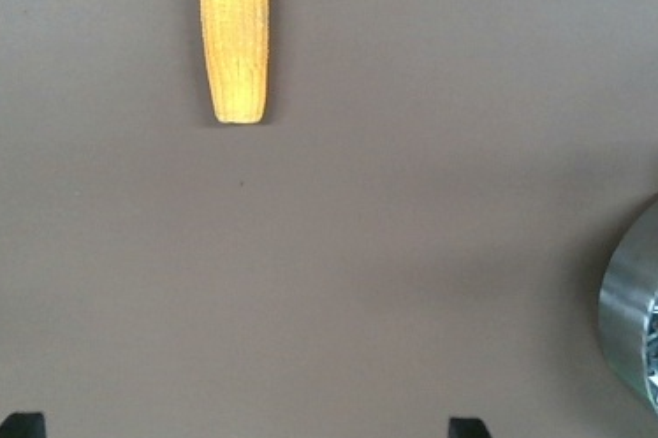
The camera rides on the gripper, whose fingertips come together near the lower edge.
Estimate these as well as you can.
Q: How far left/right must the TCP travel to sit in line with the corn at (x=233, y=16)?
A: 3.2 cm left.
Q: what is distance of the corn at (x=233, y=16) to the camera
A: About 48.6 cm.
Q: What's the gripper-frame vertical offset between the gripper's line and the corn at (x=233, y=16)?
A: 14.2 cm up.
